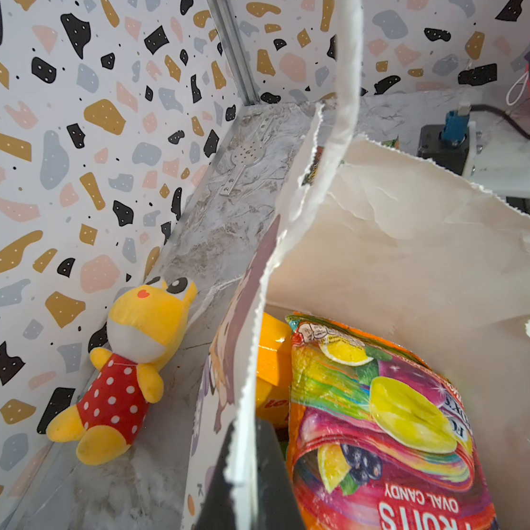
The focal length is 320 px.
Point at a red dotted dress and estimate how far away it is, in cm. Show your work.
Pixel: (113, 404)
Edge pixels: (90, 386), (145, 412)
Span in pixels = √((145 - 90)² + (412 - 386)²) = 61 px
True span ≈ 6.9 cm
Distance from the camera = focal length × true span / span in pixels = 320 × 6.9 / 61 = 36.2 cm
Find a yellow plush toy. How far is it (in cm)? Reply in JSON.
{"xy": [148, 316], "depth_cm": 36.2}
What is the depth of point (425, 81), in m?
0.594
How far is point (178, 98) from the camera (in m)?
0.560
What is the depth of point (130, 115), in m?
0.477
